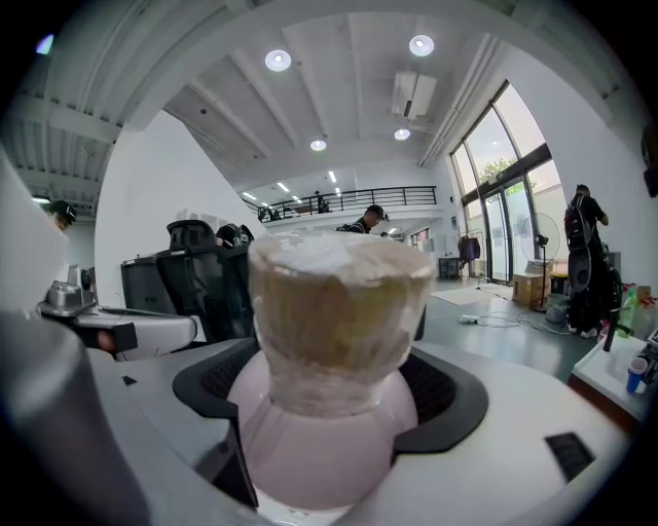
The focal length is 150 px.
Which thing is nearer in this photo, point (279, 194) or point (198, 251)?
point (198, 251)

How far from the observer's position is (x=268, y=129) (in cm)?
384.9

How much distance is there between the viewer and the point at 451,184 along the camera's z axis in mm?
3734

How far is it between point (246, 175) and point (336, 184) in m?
3.475

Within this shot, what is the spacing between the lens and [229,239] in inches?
71.05

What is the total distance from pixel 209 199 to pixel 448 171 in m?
6.354

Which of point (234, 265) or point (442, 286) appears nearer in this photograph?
point (234, 265)

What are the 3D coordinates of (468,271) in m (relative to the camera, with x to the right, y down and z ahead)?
(4.056, 0.240, 3.544)

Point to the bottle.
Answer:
(628, 310)

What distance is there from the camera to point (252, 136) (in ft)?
12.579

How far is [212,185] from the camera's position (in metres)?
2.340

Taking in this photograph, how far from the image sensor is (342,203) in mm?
5311

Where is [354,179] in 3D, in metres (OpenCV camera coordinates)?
(1.011, -3.053, 5.204)

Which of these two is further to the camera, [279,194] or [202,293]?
[279,194]

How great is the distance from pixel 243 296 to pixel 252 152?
19.870 feet

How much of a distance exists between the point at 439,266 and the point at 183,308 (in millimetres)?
5872

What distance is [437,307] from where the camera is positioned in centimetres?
210.3

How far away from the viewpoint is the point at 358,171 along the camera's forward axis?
4996mm
